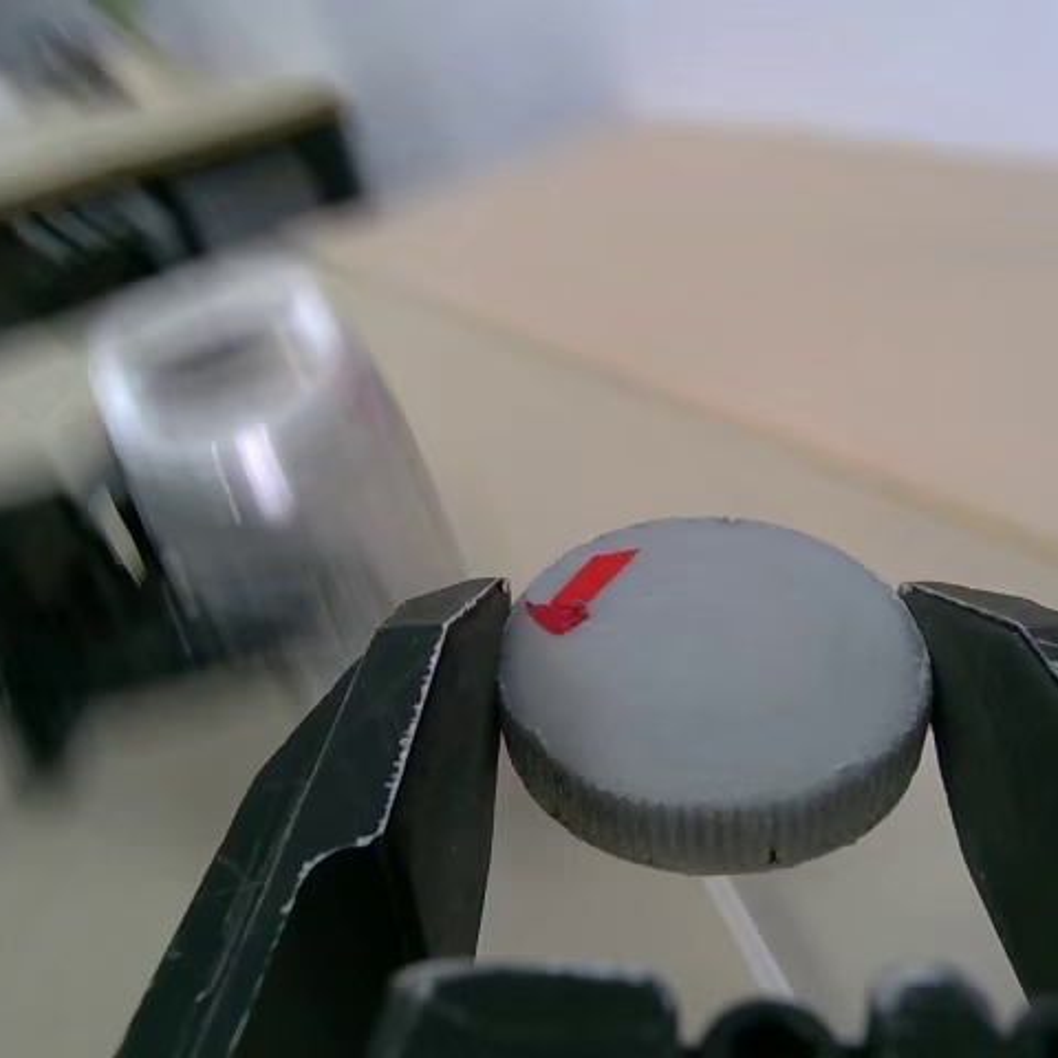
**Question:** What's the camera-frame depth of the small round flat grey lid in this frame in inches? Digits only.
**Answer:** 3.5

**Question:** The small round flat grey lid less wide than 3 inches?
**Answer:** Yes.

